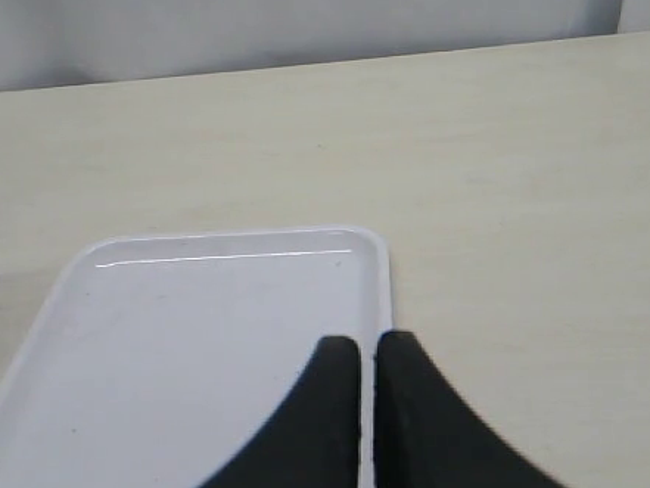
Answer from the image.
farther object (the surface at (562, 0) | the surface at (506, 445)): The surface at (562, 0).
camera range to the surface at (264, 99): 25.6 inches.
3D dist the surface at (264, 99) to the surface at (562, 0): 11.7 inches.
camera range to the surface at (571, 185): 19.3 inches.
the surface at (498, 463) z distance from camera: 3.0 inches.
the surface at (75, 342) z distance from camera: 16.1 inches.
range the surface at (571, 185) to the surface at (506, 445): 17.3 inches.
